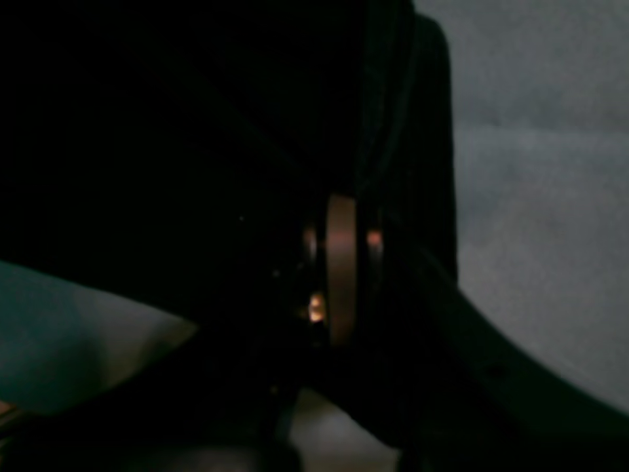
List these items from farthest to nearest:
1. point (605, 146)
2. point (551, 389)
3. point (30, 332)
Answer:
point (30, 332) → point (605, 146) → point (551, 389)

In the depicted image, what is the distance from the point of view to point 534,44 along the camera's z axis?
0.13m

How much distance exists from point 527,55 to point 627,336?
0.12m

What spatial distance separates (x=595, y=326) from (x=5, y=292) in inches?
10.96

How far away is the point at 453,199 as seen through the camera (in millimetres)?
136

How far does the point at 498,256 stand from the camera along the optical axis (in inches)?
5.52

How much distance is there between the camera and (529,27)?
13.0cm

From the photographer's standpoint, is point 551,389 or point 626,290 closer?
point 551,389

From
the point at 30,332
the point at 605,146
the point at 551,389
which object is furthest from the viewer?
the point at 30,332

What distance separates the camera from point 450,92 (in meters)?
0.13

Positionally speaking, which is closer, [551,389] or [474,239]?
[551,389]

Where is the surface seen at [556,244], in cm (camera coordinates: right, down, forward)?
(9.7, 0.3, 13.4)

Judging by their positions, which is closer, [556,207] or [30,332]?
[556,207]

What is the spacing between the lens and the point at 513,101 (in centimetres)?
13.4

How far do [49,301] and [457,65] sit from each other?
0.721 ft

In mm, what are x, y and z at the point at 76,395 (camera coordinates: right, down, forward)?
(-120, 82, 197)

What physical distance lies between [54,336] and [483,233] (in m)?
0.21

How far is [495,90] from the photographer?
135 millimetres

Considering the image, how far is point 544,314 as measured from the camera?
138 millimetres

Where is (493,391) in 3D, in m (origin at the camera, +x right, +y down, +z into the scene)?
(0.026, 0.023, 0.049)

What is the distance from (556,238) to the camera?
13.4 centimetres

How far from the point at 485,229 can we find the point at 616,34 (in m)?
0.09

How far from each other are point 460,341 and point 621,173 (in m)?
0.12
